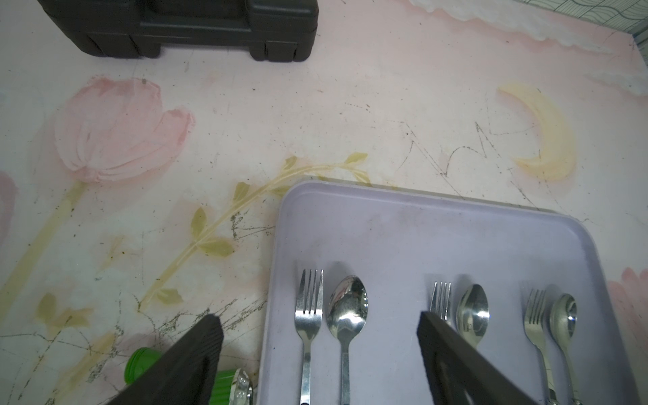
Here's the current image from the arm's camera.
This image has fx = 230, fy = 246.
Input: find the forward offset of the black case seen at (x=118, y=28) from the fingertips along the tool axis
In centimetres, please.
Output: 18.2 cm.
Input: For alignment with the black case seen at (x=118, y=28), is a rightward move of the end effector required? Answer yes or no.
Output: No.
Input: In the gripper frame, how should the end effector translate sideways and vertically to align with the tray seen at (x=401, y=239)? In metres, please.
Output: Right by 0.085 m, down by 0.057 m.
